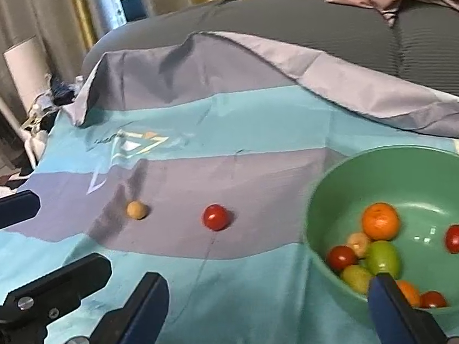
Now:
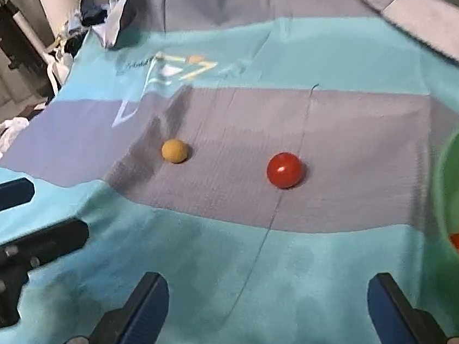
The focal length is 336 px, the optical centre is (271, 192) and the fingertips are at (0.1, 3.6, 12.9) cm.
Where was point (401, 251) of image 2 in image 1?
[292, 262]
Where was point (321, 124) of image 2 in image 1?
[243, 180]
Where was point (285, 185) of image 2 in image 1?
[216, 228]
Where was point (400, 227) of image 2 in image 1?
[293, 246]
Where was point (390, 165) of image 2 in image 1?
[290, 204]
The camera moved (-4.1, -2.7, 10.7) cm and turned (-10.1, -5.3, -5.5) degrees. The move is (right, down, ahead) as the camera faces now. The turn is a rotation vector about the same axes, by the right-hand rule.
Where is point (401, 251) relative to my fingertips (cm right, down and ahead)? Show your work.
Match in image 1: (292, 262)
Lens distortion: too large to triangulate
Estimated depth ≈ 20.9 cm
Right of the camera ≈ 8.6 cm
Down from the camera ≈ 3.9 cm
Offset = (right, down, depth) - fingertips = (8.6, 3.9, 20.9) - (0.1, 3.6, 12.9) = (8.5, 0.3, 8.0) cm
Between the fingers? no
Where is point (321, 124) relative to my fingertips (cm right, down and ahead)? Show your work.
Match in image 1: (243, 180)
Lens distortion: small
With the camera's turn undone = (243, 180) rotated by (10.1, 5.3, 5.5) degrees = (278, 119)
Shift in x = 278 - 321 = -43 px
Pixels from centre = 278 - 271 = 7 px
Depth = (focal length × move right - pixels from centre × move ahead) / shift = (336 × (-4.1) - 7 × 10.7) / (-43) = (-1377.6 - 74.9) / (-43) = -1452.5 / (-43) = 33.8 cm
Right of the camera = (x - centre x) × depth / focal length = (321 - 271) × 33.8 / 336 = 5.0 cm
Down from the camera = (y - centre y) × depth / focal length = (124 - 192) × 33.8 / 336 = -6.8 cm
Offset = (right, down, depth) - fingertips = (5.0, -6.8, 33.8) - (0.1, 3.6, 12.9) = (4.9, -10.4, 20.9) cm
Between the fingers? no
